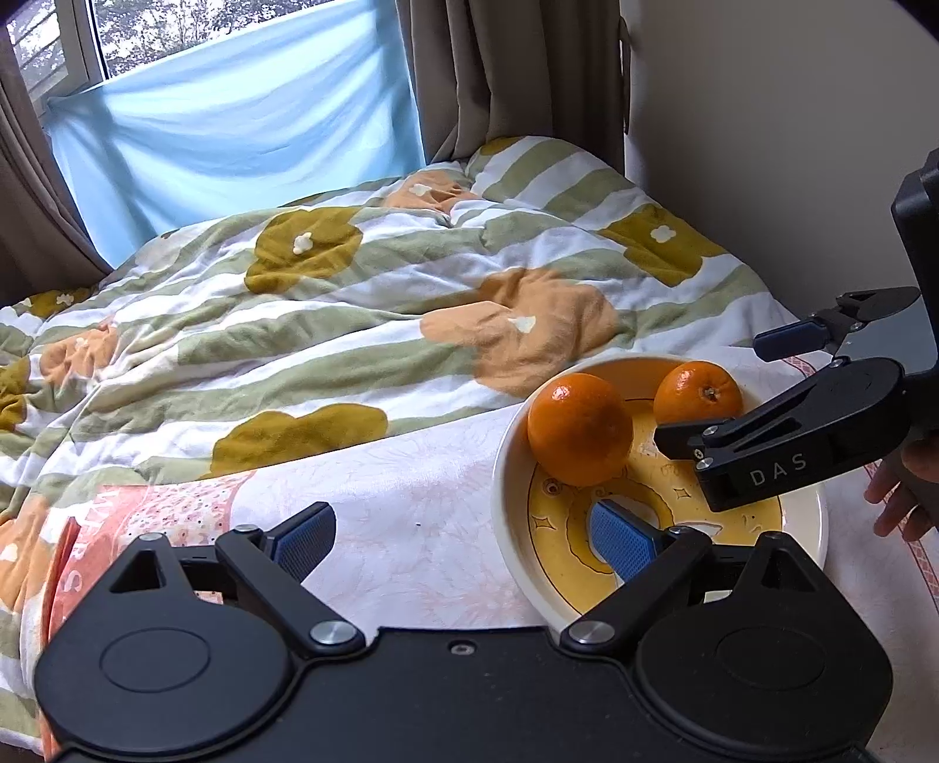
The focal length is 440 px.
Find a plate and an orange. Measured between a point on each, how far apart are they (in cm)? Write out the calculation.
Plate: pixel (539, 515), depth ~ 23.8 cm
Orange: pixel (578, 419), depth ~ 21.9 cm
Offset across the image ~ 5.6 cm
Depth offset = 23.8 - 21.9 = 1.9 cm
Total distance = sqrt(offset across the image**2 + depth offset**2) = sqrt(5.6**2 + 1.9**2) = 5.9 cm
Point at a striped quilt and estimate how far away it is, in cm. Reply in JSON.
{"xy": [382, 308], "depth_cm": 68.3}
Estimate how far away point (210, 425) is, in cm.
57.8
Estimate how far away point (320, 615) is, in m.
0.066
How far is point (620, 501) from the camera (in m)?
0.239
